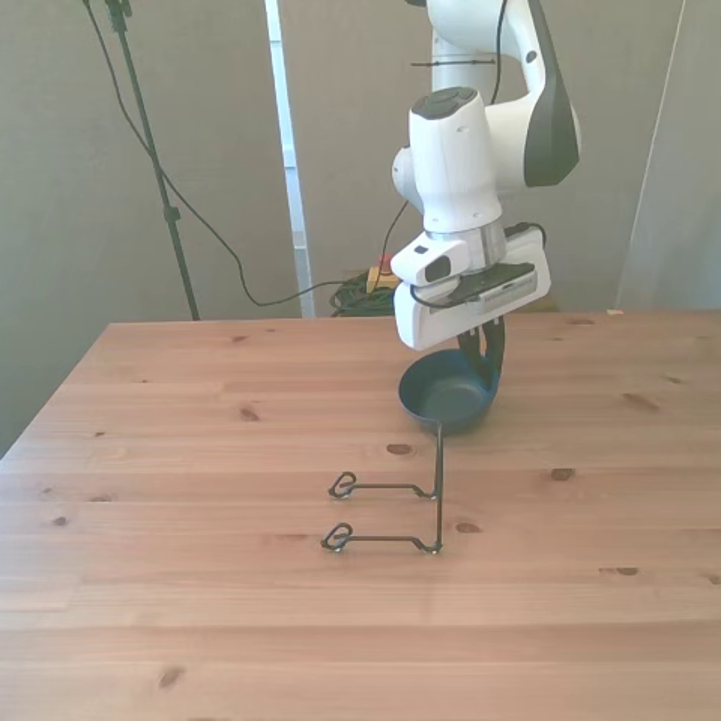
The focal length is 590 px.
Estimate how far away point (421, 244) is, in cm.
65.8
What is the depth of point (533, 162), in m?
0.64
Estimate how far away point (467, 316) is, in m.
0.68
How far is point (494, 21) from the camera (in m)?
0.71
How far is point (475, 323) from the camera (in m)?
0.69
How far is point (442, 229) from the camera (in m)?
0.62
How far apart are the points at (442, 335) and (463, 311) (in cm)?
3.7
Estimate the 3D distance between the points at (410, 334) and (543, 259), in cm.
18.7
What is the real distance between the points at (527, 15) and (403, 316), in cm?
38.1
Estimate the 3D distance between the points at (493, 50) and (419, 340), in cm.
39.6
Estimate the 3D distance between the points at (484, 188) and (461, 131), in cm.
6.3
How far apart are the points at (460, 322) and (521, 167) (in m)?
0.18
